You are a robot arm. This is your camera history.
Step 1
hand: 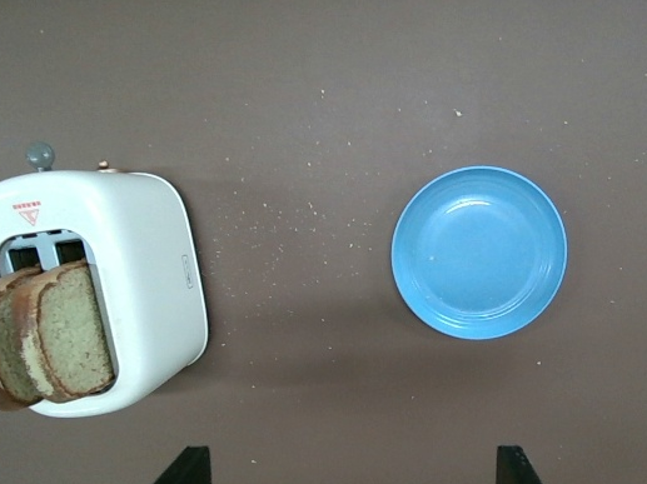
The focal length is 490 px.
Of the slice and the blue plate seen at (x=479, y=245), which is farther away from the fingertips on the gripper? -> the blue plate
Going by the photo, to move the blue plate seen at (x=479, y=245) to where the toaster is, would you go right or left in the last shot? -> left
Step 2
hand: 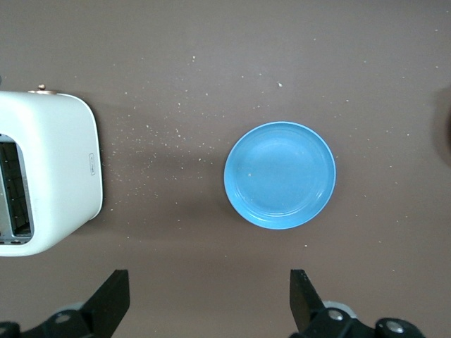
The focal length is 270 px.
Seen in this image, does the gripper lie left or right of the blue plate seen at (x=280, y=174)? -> left
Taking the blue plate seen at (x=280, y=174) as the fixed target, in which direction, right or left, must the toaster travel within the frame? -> right
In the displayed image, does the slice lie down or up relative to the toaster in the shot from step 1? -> down
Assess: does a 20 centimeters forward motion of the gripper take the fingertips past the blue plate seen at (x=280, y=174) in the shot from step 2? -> no
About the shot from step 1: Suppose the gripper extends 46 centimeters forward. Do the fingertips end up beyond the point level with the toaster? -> yes
